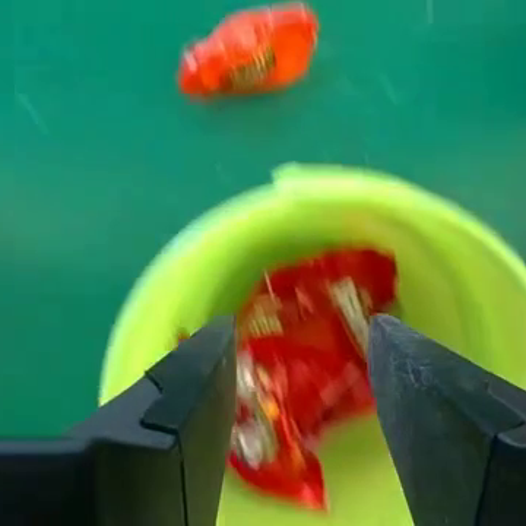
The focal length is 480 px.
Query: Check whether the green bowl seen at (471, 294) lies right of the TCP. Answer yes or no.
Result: Yes.
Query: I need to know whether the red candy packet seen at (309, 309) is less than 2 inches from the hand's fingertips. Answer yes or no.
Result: No.
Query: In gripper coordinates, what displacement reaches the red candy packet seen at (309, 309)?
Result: Right: 0.3 inches / down: 1.8 inches / forward: 4.3 inches.
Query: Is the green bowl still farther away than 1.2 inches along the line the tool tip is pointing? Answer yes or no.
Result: Yes.
